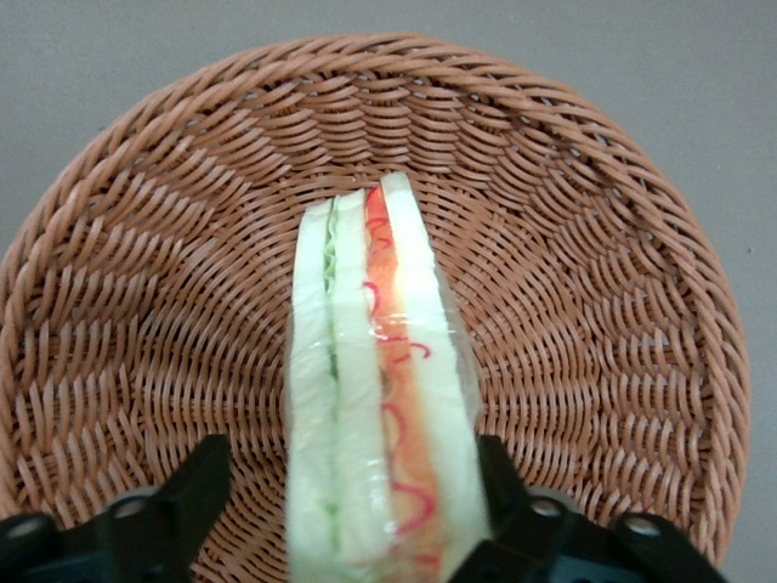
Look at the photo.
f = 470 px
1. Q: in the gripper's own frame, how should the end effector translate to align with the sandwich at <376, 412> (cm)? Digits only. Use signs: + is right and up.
[+0.8, +2.6]
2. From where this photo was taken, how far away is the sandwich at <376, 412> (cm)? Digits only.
12.9
